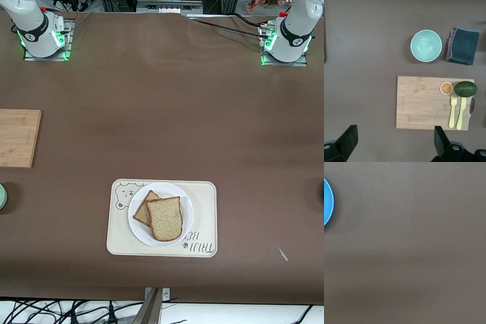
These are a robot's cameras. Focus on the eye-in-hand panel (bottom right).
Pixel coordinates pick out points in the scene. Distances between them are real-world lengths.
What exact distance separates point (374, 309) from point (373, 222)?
0.209 m

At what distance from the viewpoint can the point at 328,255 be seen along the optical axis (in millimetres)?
596

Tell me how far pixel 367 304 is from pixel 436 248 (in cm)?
21.0

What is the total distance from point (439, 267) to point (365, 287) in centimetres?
17.9

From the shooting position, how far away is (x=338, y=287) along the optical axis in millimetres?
611

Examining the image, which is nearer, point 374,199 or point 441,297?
point 374,199

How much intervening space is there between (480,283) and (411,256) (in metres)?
0.181

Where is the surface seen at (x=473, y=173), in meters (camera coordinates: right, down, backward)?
(0.149, -0.152, -0.607)

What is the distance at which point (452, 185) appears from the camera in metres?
0.605

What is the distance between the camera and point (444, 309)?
2.133 ft

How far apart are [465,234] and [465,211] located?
53mm

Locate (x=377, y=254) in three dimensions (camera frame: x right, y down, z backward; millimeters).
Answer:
(-64, 27, -610)

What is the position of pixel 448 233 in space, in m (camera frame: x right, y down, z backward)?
(0.098, -0.021, -0.621)

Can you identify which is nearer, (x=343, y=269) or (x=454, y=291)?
(x=343, y=269)

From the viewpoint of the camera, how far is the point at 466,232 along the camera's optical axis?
0.626 m

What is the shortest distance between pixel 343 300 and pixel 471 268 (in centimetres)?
31.4

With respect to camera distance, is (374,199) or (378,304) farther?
(378,304)

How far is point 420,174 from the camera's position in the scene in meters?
0.593

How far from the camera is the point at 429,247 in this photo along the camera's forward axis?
0.621 meters

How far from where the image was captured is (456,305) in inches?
25.68

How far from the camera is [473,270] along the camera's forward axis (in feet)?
2.110
